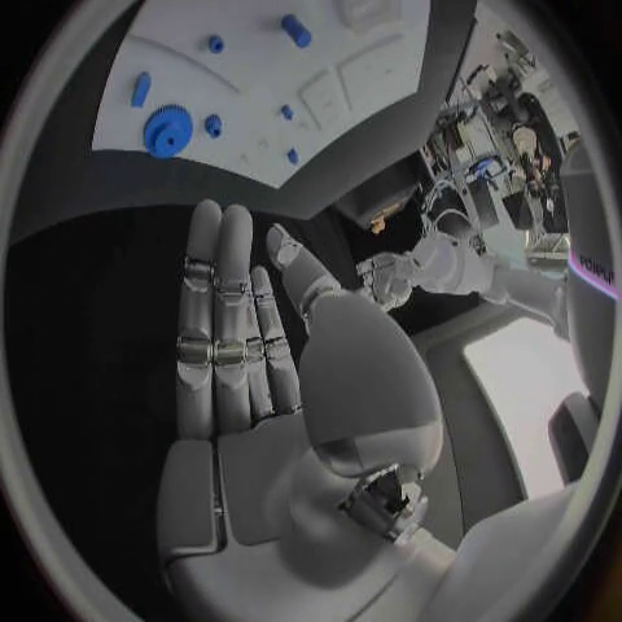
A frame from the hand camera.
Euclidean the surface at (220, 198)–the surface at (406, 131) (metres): 0.531
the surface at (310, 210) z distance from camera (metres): 0.679
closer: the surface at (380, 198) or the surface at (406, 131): surface at (406, 131)
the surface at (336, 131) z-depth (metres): 0.287
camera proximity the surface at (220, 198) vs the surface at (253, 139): surface at (253, 139)
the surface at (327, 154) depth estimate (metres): 0.364
